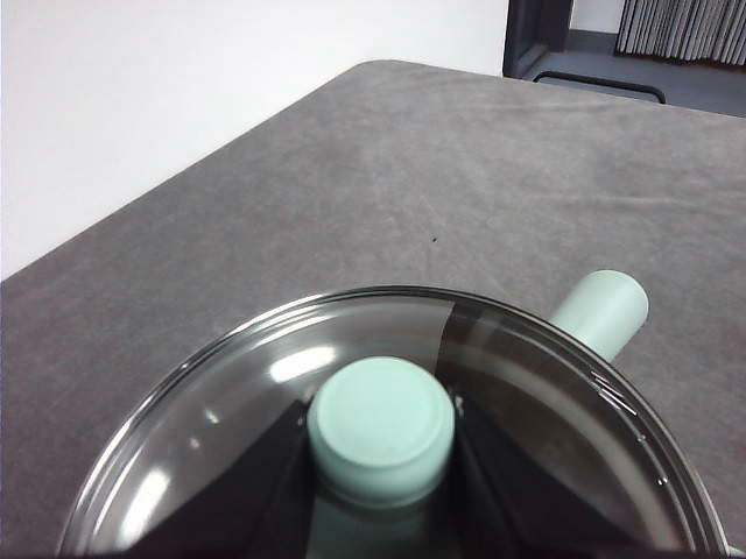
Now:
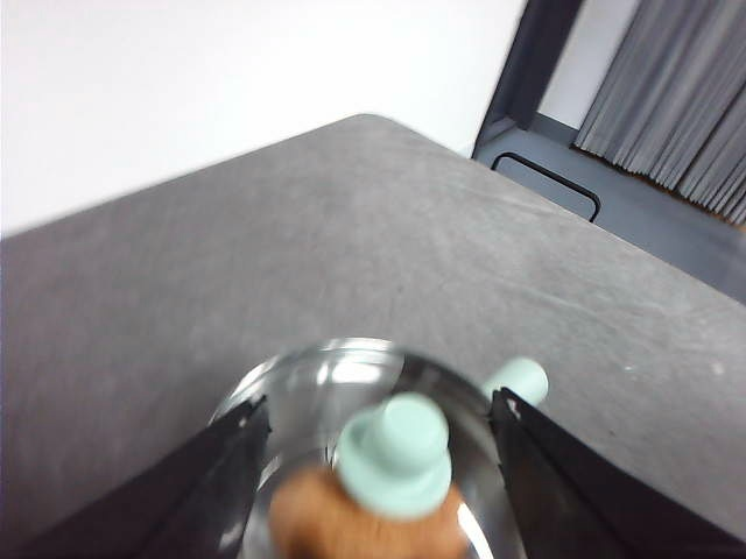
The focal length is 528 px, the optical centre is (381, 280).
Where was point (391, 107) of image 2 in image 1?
[391, 50]
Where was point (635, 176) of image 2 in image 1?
[696, 63]
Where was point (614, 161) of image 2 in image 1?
[667, 54]
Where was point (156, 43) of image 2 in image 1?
[83, 34]
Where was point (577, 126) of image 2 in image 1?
[615, 30]
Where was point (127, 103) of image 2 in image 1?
[73, 111]
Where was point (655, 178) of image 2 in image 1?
[720, 58]
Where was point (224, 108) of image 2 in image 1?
[192, 94]
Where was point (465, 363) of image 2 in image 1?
[535, 305]
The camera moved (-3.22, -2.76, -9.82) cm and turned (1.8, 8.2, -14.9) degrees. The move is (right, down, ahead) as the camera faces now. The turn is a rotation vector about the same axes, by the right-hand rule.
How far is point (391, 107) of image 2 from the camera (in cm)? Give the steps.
Same point in image 1: (391, 50)
Lens distortion: small
Without the rotation = (391, 50) rotated by (-1.8, -8.2, 14.9) degrees = (373, 70)
Parallax in y = 70 - 107 = -37 px
Pixels from centre = 70 - 280 = -210 px
Depth = (focal length · move down - pixels from centre · move ahead) / parallax = (528 · (-2.76) - (-210) · (-9.82)) / (-37) = (-1457.28 - 2062.2) / (-37) = -3519.48 / (-37) = 95.1 cm
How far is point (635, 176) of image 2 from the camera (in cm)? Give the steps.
Same point in image 1: (696, 63)
Lens distortion: small
Without the rotation = (696, 63) rotated by (-1.8, -8.2, 14.9) degrees = (637, 169)
Parallax in y = 169 - 176 = -7 px, too small to triangulate
Estimated depth ≈ 309.3 cm
